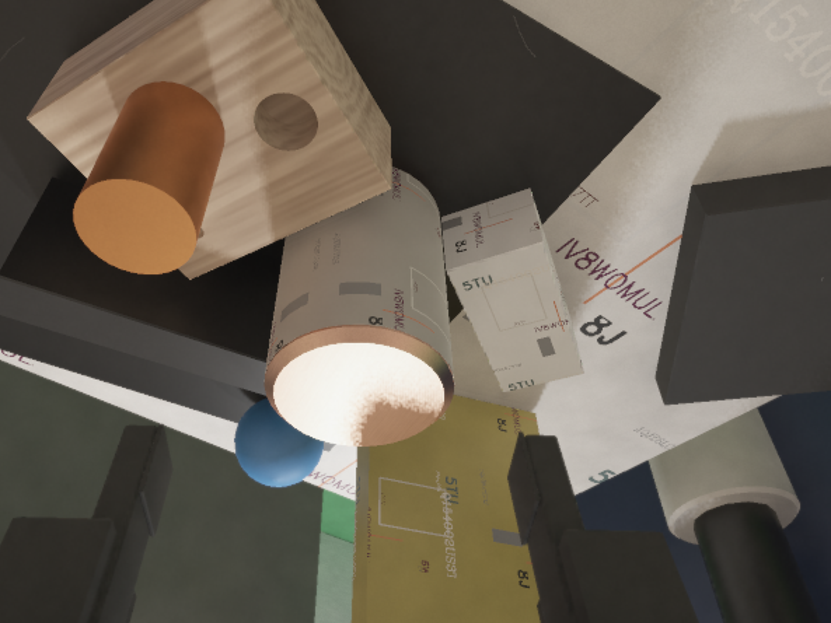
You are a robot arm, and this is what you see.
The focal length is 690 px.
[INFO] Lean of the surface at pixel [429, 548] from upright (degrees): 0°
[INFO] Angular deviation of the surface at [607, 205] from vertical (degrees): 90°
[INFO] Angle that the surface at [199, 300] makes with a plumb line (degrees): 0°
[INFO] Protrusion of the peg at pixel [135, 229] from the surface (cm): 5.8 centimetres
